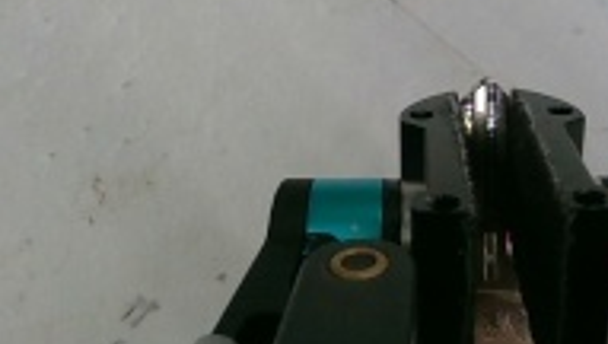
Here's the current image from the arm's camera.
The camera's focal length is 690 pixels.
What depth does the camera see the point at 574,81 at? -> The camera is 16.5 cm from the point at 574,81.
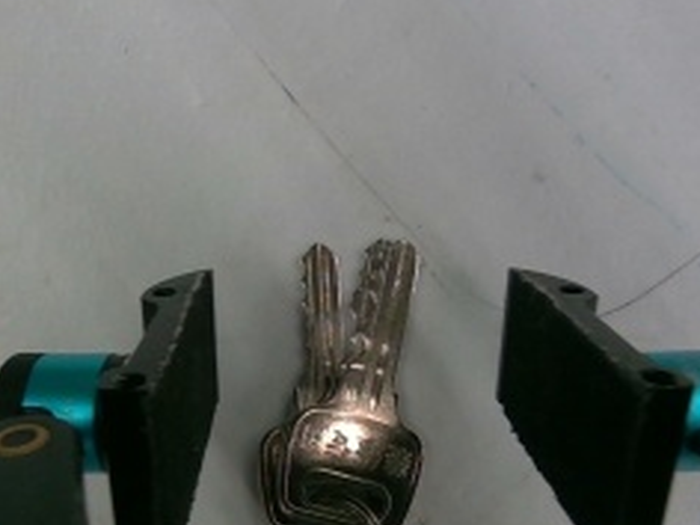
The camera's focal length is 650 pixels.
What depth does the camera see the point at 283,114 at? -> The camera is 12.7 cm from the point at 283,114.
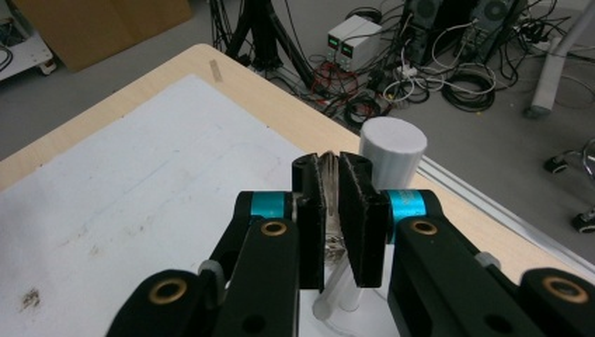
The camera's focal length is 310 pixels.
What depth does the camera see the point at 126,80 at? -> The camera is 162.9 cm from the point at 126,80.
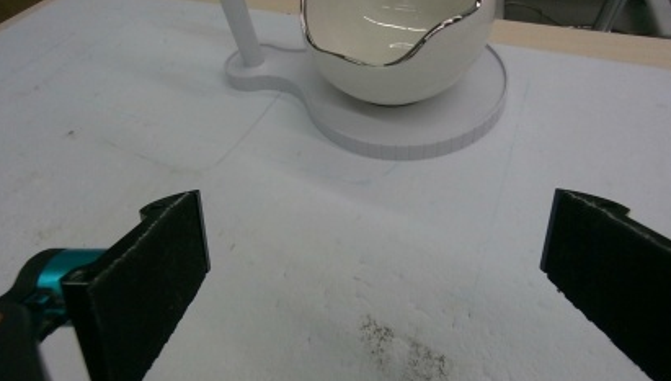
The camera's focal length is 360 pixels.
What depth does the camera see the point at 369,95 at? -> The camera is 24.7 cm from the point at 369,95.
